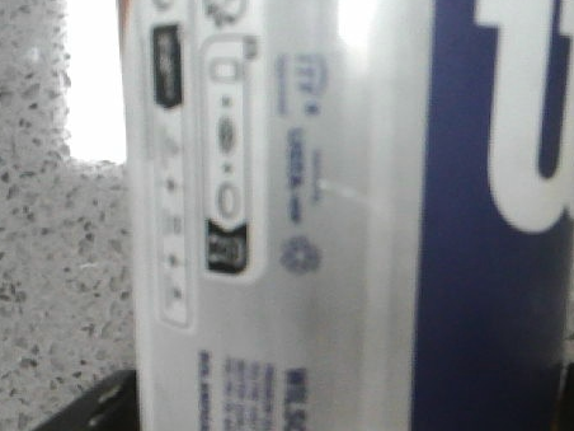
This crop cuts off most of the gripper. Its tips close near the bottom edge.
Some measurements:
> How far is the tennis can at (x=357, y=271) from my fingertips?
roughly 53 mm
